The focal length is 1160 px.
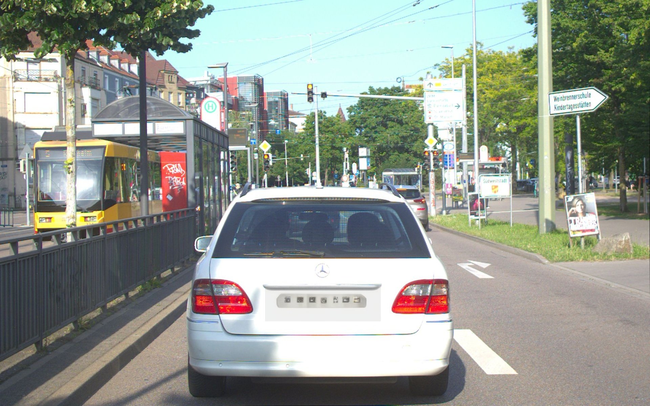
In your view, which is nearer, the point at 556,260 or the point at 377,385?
the point at 377,385

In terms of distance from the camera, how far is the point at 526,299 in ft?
50.2

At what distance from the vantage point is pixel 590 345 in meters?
10.9

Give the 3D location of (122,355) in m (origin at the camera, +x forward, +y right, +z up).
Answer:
(9.47, -1.64, -1.27)

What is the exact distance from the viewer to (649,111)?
38.0 metres

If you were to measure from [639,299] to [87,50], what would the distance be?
784 centimetres

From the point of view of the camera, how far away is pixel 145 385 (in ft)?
28.2

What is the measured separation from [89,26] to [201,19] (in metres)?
1.45

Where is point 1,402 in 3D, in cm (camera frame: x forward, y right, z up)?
(735, -204, -128)

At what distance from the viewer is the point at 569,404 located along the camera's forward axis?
790cm

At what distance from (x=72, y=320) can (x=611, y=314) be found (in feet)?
21.0

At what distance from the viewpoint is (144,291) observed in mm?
14787

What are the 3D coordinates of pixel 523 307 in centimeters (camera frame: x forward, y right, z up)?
(1429, 247, -133)

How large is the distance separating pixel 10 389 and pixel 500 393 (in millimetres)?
3422

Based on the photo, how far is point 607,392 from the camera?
8.36 metres

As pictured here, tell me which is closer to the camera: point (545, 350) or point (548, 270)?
point (545, 350)

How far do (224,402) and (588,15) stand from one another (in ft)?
133

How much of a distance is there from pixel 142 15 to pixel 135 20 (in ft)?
0.42

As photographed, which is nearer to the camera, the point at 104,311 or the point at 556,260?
the point at 104,311

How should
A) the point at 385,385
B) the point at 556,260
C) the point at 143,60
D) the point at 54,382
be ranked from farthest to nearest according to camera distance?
the point at 556,260 > the point at 143,60 > the point at 54,382 > the point at 385,385

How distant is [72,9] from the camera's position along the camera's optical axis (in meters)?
12.4

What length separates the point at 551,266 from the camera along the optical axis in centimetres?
2180

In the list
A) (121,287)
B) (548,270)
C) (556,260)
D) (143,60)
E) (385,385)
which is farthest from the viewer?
(556,260)
